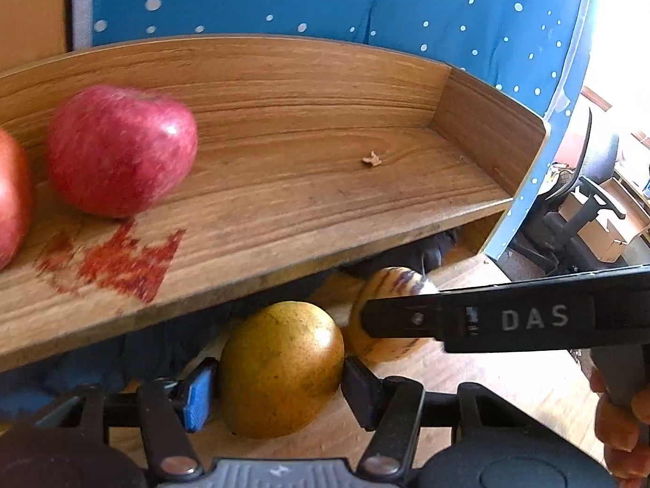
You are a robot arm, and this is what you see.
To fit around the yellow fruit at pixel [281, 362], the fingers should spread 50 mm.
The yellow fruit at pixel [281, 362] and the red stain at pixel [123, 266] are 75 mm apart.
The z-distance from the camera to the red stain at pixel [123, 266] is 132 mm.
